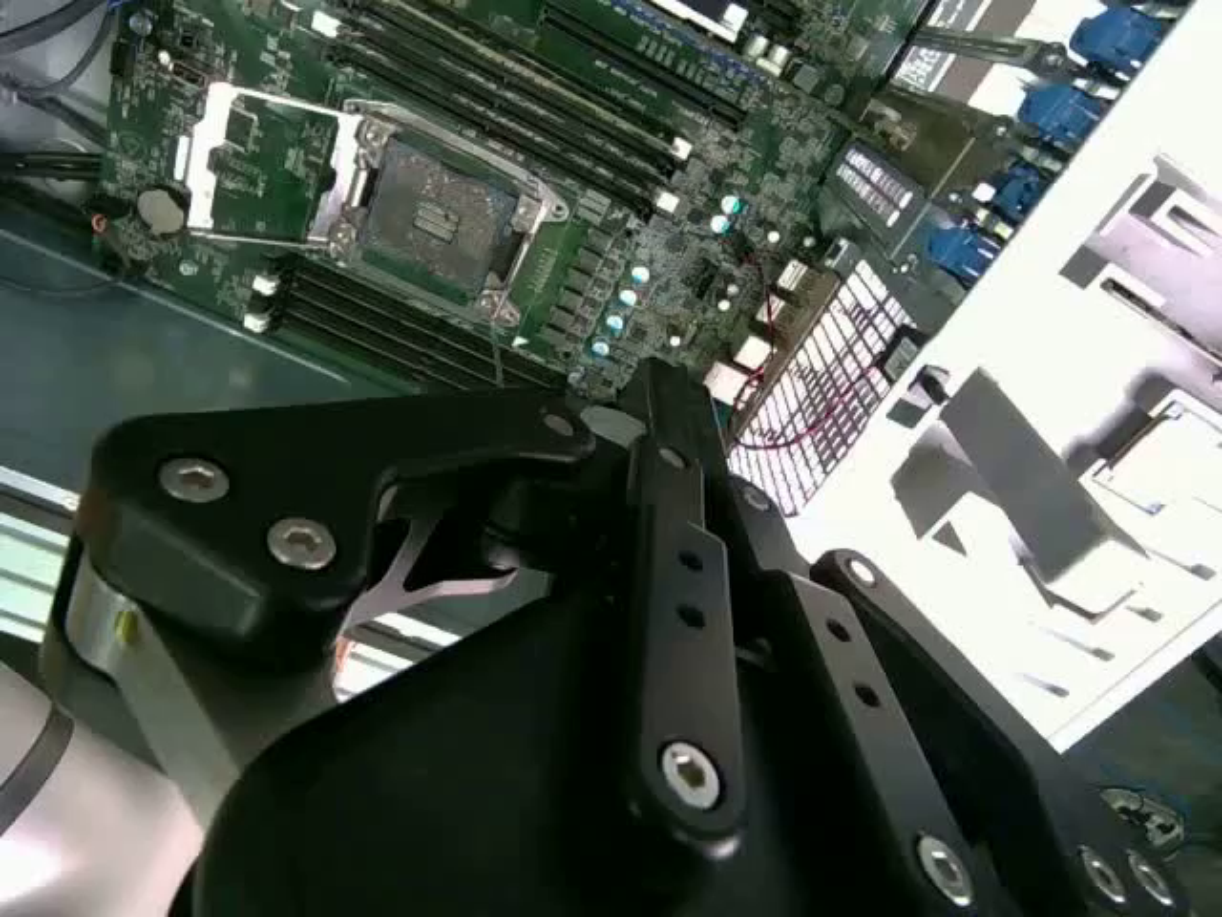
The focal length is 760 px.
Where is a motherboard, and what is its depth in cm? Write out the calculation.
Position in the image: (426, 191)
Edges: (107, 199), (818, 199)
Size in the image = 818 − 107 = 711 px
True size ≈ 31.7 cm
Depth = focal length × true size ÷ size in the image = 760 × 31.7 ÷ 711 = 33.9 cm
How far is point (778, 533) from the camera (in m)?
0.120
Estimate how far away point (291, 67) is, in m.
0.308
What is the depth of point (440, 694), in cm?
6.8
